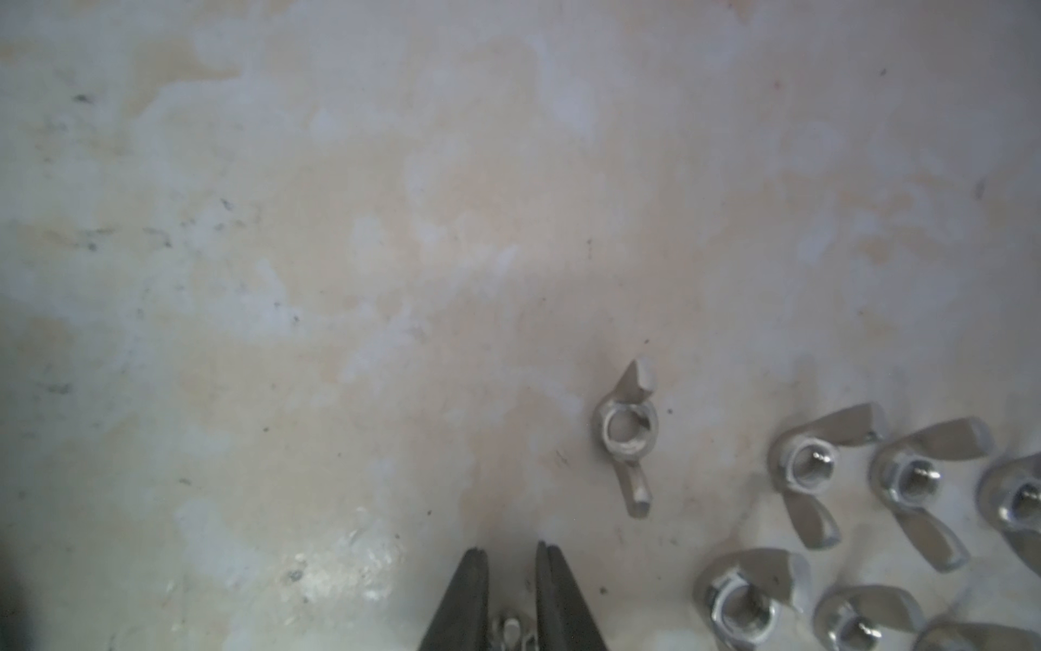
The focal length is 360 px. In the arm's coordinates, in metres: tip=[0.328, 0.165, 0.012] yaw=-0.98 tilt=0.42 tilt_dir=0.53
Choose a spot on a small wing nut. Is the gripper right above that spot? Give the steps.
Small wing nut: pixel (511, 631)
Spot straight below the gripper: (533, 549)
Gap right in the picture: about -0.006 m
Gap up in the picture: about -0.018 m
Picture right, in the arm's axes = (cos(yaw), sin(yaw)) = (cos(-0.98), sin(-0.98)) = (0.557, -0.830)
Picture up, in the arm's axes = (-sin(yaw), cos(yaw)) = (0.830, 0.557)
Move = gap right * picture right + gap up * picture up = -0.006 * (0.557, -0.830) + (-0.018) * (0.830, 0.557) = (-0.018, -0.005) m
Target = tip + move = (0.328, 0.165) + (-0.018, -0.005) = (0.310, 0.160) m
Length of the move = sqrt((-0.018)^2 + (-0.005)^2) = 0.019 m
Lined up (within 0.02 m)? 0.019 < 0.02, so yes
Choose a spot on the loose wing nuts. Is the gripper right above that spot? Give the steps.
Loose wing nuts: pixel (816, 461)
Spot straight below the gripper: (533, 549)
Gap right in the picture: about 0.072 m
Gap up in the picture: about 0.023 m
Picture right, in the arm's axes = (cos(yaw), sin(yaw)) = (cos(-0.98), sin(-0.98)) = (0.557, -0.830)
Picture up, in the arm's axes = (-sin(yaw), cos(yaw)) = (0.830, 0.557)
Move = gap right * picture right + gap up * picture up = 0.072 * (0.557, -0.830) + 0.023 * (0.830, 0.557) = (0.059, -0.047) m
Target = tip + move = (0.328, 0.165) + (0.059, -0.047) = (0.387, 0.118) m
Length of the move = sqrt(0.059^2 + (-0.047)^2) = 0.075 m
Lined up (within 0.02 m)? 0.075 >= 0.02, so no
